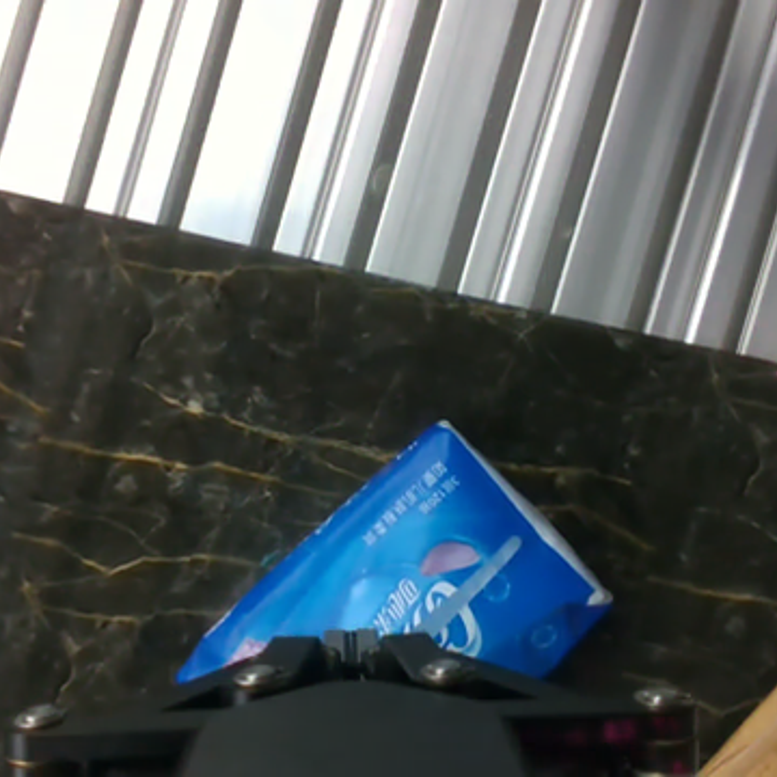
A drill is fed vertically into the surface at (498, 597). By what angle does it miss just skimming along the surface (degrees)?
77°
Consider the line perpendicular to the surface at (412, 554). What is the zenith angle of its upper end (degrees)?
17°
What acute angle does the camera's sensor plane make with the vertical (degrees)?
89°
